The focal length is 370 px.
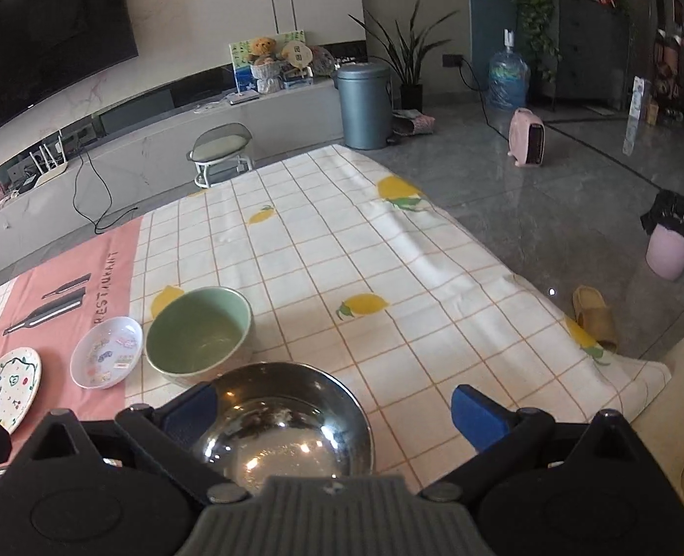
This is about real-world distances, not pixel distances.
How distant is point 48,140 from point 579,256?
2418 mm

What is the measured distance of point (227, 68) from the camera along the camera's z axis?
5.488 feet

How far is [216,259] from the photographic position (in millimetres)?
451

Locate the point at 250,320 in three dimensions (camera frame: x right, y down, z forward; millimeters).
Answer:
(-74, 34, 289)

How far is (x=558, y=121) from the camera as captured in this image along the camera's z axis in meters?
2.007

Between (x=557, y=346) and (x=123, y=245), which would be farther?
(x=123, y=245)

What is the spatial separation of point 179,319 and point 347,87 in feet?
5.044

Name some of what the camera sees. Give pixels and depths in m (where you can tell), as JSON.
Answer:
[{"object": "steel bowl", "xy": [288, 424], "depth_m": 0.223}, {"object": "green bowl", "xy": [199, 336], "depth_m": 0.328}, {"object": "checked lemon tablecloth", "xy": [341, 242], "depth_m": 0.450}, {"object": "pink bin", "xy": [673, 252]}, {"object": "slipper", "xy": [594, 316], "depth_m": 0.764}]

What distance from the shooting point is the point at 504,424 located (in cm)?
9.0

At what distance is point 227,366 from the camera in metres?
0.268

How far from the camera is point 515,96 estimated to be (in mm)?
2057

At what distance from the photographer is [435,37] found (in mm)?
1907

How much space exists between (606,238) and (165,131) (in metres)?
1.879

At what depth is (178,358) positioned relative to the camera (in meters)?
0.308

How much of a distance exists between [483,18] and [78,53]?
238.7 cm

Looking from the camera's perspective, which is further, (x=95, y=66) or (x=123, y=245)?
(x=95, y=66)

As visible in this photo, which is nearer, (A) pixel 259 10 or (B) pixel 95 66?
(B) pixel 95 66

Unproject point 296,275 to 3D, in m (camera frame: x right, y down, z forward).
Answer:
(-0.051, -0.003, 0.412)
